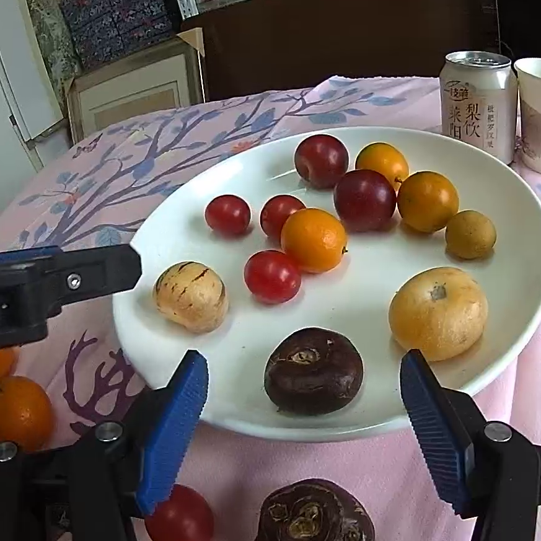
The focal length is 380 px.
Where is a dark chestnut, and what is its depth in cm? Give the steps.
Pixel: (313, 371)
Opposite edges: (264, 372), (363, 372)
Apparent size = 363 - 264 = 99 px
Actual size ≈ 4.0 cm
Distance from the camera = focal length · actual size / apparent size = 380 · 4.0 / 99 = 15.4 cm
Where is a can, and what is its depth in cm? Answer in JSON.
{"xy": [478, 105], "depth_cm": 24.4}
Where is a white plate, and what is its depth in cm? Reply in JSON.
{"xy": [538, 235], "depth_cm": 17.3}
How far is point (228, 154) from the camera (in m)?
0.391
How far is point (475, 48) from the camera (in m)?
0.826
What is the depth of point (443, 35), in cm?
83.2
